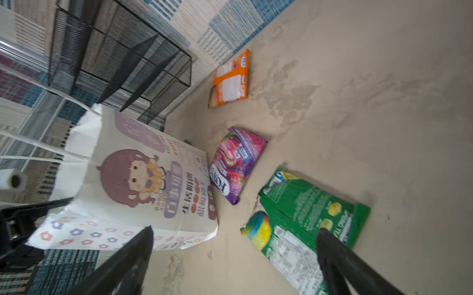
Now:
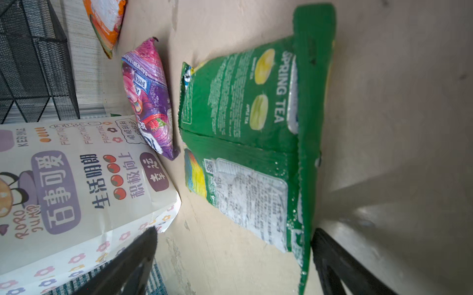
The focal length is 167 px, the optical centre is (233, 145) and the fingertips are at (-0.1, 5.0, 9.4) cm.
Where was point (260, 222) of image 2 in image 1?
[302, 278]
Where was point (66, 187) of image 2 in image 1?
[178, 190]
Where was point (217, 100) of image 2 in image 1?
[302, 204]
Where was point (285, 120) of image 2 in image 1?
[338, 238]
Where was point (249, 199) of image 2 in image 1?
[299, 263]
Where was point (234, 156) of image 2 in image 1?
[301, 236]
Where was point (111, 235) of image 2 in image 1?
[178, 234]
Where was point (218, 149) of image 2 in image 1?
[291, 227]
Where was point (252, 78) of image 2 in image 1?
[326, 209]
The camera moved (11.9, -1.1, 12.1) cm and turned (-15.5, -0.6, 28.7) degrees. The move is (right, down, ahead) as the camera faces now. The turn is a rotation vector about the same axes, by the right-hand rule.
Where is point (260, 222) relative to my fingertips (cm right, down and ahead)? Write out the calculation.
In image 1: (302, 278)
Lens distortion: small
Corrected for the turn = (302, 278) rotated by (15.5, 0.6, -28.7) degrees = (334, 177)
Disparity in x = 334 - 260 = 74 px
Pixels from centre = 334 - 233 = 101 px
Depth = (focal length * move right - pixels from centre * move ahead) / disparity = (167 * 11.9 - 101 * 12.1) / 74 = (1987.3 - 1222.1) / 74 = 765.2 / 74 = 10.3 cm
Right of the camera: about 1.6 cm
Down from the camera: about 4.5 cm
From the fingertips = (right, down, depth) - fingertips = (1.6, 4.5, 10.3) - (-0.1, 5.0, 9.4) = (1.7, -0.5, 0.9) cm
Between the fingers? maybe
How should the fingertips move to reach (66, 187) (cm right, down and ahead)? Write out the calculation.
In image 1: (178, 190)
Lens distortion: small
Corrected for the turn = (178, 190) rotated by (15.5, 0.6, -28.7) degrees = (199, 165)
Disparity in x = 199 - 66 = 133 px
Pixels from centre = 199 - 233 = -34 px
Depth = (focal length * move right - pixels from centre * move ahead) / disparity = (167 * 11.9 - (-34) * 12.1) / 133 = (1987.3 - (-411.4)) / 133 = 2398.7 / 133 = 18.0 cm
Right of the camera: about -18.2 cm
Down from the camera: about 4.2 cm
From the fingertips = (right, down, depth) - fingertips = (-18.2, 4.2, 18.0) - (-0.1, 5.0, 9.4) = (-18.1, -0.8, 8.6) cm
Between the fingers? no
